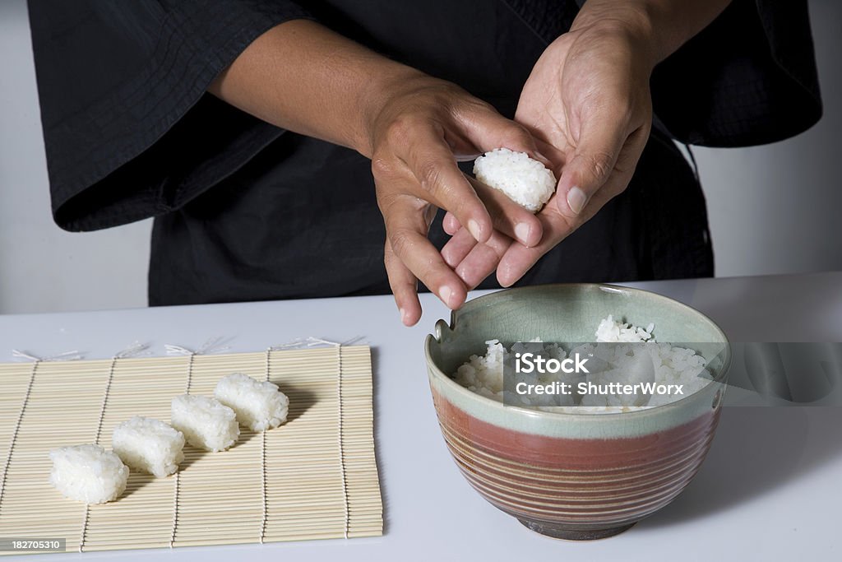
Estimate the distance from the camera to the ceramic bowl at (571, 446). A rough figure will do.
It's about 76 cm away.

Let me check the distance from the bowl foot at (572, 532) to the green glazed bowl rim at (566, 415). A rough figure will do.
Roughly 10 cm.

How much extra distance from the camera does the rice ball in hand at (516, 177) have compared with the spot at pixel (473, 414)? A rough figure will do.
by 12 cm

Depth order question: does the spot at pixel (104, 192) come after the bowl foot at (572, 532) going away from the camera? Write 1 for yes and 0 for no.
1

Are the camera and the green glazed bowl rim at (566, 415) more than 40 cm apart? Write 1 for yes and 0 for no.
1

